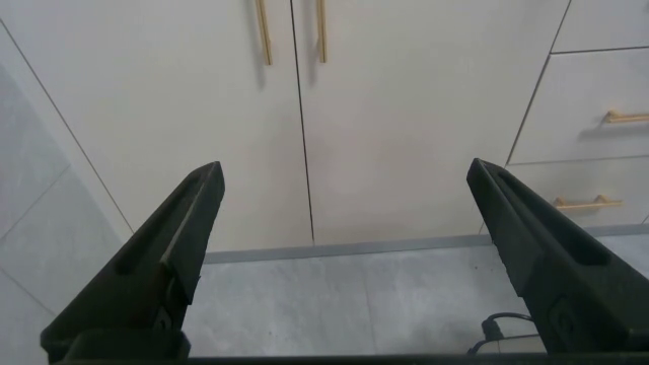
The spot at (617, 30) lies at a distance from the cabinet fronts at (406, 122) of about 35.7 centimeters.
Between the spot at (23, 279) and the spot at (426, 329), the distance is 77.1 centimeters.
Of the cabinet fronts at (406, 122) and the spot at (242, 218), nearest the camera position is the cabinet fronts at (406, 122).
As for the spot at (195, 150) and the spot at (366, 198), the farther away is the spot at (366, 198).
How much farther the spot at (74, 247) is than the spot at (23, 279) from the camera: 10.3 centimeters.
